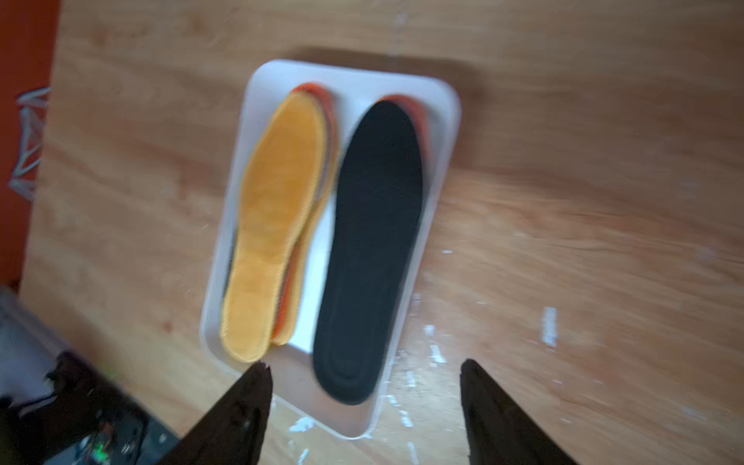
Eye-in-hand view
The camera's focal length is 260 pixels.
My fingers reach the fuzzy amber-yellow insole at (285, 167) once I move 7 cm left, 3 cm up and 17 cm forward.
The distance from the camera to the shallow white plastic tray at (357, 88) is 23 cm.
Relative to where the gripper currently aims, the shallow white plastic tray lies 1 cm left and 9 cm up.
